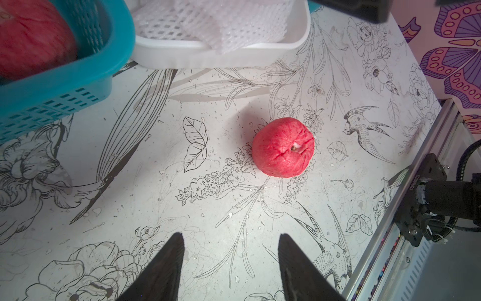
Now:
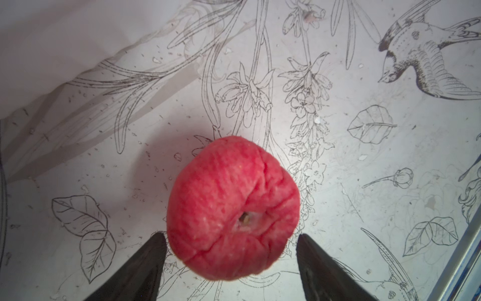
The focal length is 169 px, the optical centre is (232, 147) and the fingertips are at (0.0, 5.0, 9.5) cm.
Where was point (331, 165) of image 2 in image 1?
[318, 162]
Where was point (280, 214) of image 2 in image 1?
[308, 145]
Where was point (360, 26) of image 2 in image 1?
[338, 105]
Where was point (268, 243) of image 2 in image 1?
[304, 156]
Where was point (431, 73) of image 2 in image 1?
[364, 138]
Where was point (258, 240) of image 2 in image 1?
[300, 154]
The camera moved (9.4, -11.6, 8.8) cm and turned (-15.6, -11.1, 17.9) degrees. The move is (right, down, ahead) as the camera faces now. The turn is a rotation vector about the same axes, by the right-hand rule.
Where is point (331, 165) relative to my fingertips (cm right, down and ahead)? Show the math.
Match in image 1: (318, 162)
Lens distortion: small
Without the rotation = (318, 162) rotated by (15.6, 11.1, -17.9) degrees = (361, 77)
Parallax in y = 77 - 165 = -88 px
Pixels from centre = 77 - 147 = -70 px
Depth = (focal length * move down - pixels from centre * move ahead) / parallax = (169 * (-11.6) - (-70) * 8.8) / (-88) = (-1960.4 - (-616)) / (-88) = -1344.4 / (-88) = 15.3 cm
Right of the camera = (x - centre x) * depth / focal length = (331 - 232) * 15.3 / 169 = 9.0 cm
Down from the camera = (y - centre y) * depth / focal length = (165 - 147) * 15.3 / 169 = 1.6 cm
Offset = (right, down, depth) - fingertips = (9.0, 1.6, 15.3) - (0.0, 5.0, 9.5) = (9.0, -3.4, 5.8) cm
Is that point where the fingertips would close? no
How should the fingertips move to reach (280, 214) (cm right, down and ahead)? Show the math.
Match in image 1: (308, 145)
Lens distortion: small
Without the rotation = (308, 145) rotated by (15.6, 11.1, -17.9) degrees = (345, 61)
Parallax in y = 61 - 214 = -153 px
Pixels from centre = 61 - 147 = -86 px
Depth = (focal length * move down - pixels from centre * move ahead) / parallax = (169 * (-11.6) - (-86) * 8.8) / (-153) = (-1960.4 - (-756.8)) / (-153) = -1203.6 / (-153) = 7.9 cm
Right of the camera ≈ 2.2 cm
Down from the camera ≈ 2.9 cm
Offset = (right, down, depth) - fingertips = (2.2, 2.9, 7.9) - (0.0, 5.0, 9.5) = (2.2, -2.1, -1.6) cm
Is that point where the fingertips would close? no
